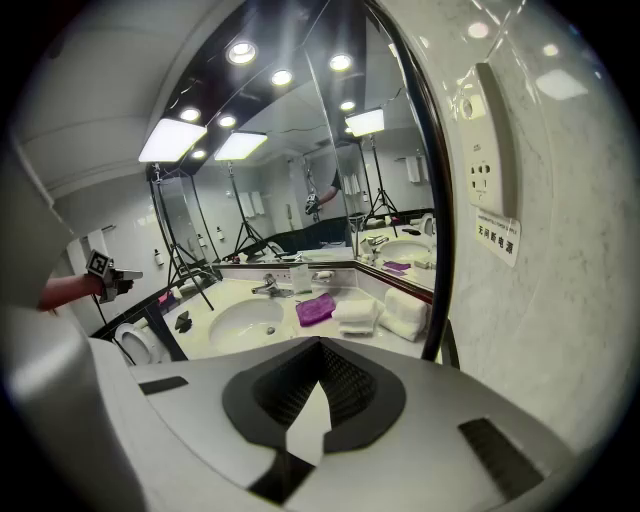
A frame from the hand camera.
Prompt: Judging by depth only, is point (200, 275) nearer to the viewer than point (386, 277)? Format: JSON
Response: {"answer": false}

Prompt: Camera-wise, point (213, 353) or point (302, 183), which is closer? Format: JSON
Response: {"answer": "point (213, 353)"}

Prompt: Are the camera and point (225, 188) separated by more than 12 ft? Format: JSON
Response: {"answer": false}

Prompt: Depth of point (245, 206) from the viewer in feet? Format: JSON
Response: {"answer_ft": 6.6}

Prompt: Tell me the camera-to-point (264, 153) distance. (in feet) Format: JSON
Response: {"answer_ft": 6.5}

